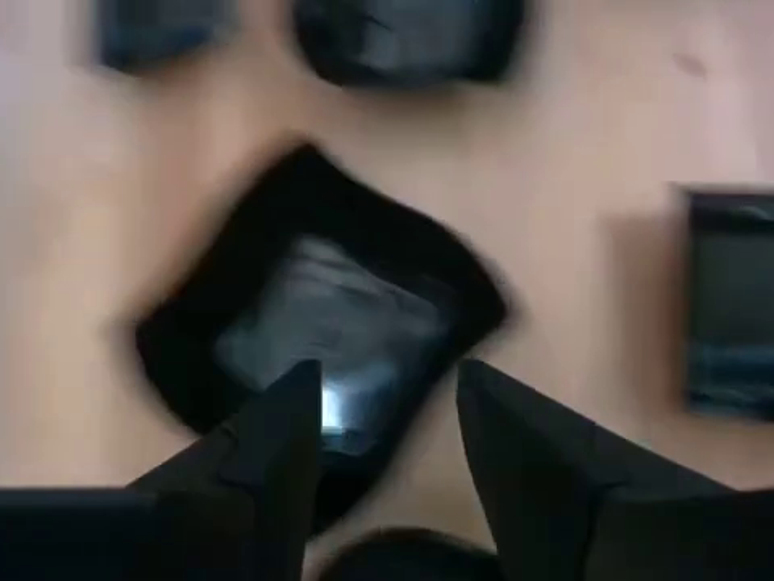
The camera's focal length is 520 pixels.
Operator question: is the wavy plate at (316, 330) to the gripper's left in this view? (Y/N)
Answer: Y.
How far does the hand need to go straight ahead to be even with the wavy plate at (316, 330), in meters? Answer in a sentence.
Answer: The wavy plate at (316, 330) lies ahead of the gripper tips, along the gripper axis, by 0.059 m.
